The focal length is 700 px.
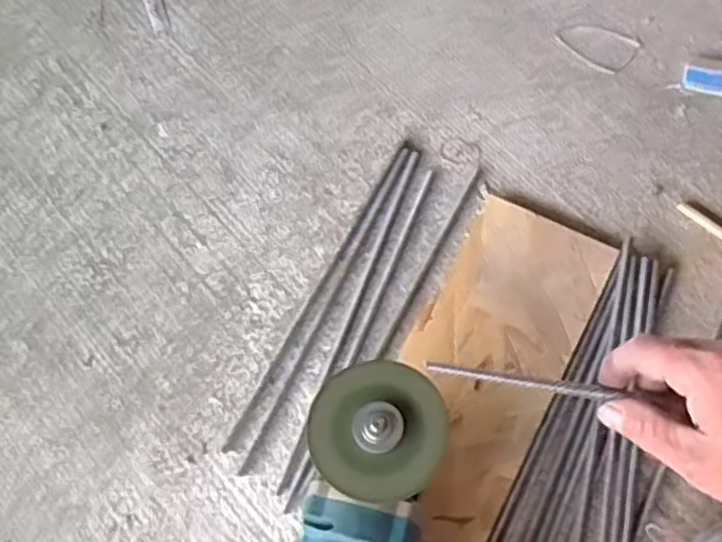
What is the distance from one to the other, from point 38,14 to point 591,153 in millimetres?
521

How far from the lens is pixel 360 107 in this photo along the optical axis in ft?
1.978

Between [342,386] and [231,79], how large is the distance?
32.5 centimetres

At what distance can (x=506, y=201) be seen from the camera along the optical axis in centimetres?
55.3

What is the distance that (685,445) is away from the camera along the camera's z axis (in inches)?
13.46

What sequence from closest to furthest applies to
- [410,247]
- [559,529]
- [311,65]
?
1. [559,529]
2. [410,247]
3. [311,65]

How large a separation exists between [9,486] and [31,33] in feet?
1.327

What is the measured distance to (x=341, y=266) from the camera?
0.553 metres

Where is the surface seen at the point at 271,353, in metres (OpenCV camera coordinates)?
(-0.068, 0.062, 0.536)

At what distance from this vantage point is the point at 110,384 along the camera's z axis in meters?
0.536

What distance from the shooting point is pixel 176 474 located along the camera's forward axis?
0.512m

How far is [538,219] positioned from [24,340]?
40.9 centimetres

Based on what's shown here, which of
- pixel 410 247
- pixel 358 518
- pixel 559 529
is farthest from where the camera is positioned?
pixel 410 247

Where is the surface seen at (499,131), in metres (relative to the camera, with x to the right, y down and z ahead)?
(0.115, -0.117, 0.584)

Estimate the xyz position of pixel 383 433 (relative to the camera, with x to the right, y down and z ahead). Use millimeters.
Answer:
(13, 94, 409)

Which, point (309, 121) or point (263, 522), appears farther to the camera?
point (309, 121)

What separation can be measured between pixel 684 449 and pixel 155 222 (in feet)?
1.397

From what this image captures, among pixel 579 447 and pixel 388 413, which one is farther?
pixel 579 447

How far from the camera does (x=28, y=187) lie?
0.603 metres

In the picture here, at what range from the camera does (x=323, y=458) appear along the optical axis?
1.336 ft

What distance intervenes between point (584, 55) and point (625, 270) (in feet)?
0.671

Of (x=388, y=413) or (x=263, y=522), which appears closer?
(x=388, y=413)

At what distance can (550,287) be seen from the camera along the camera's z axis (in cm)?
52.2
